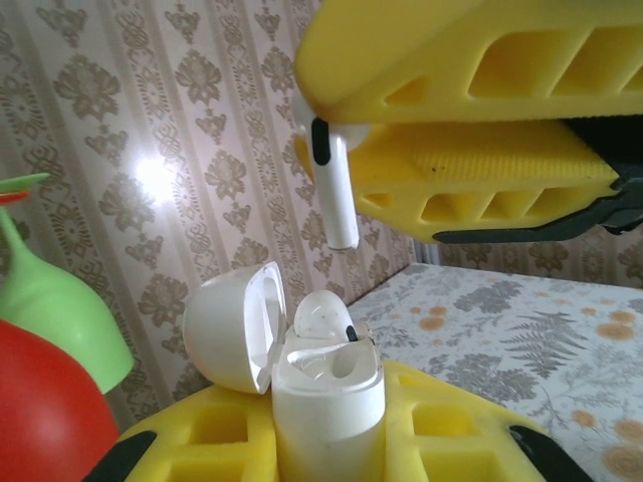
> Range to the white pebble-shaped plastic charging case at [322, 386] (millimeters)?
63 millimeters
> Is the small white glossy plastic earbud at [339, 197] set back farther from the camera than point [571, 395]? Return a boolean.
False
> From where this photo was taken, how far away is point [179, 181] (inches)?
20.7 inches
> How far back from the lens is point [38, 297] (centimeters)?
27.8 centimeters
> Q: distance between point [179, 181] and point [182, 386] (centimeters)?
28.4 centimeters
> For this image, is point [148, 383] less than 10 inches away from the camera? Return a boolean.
False
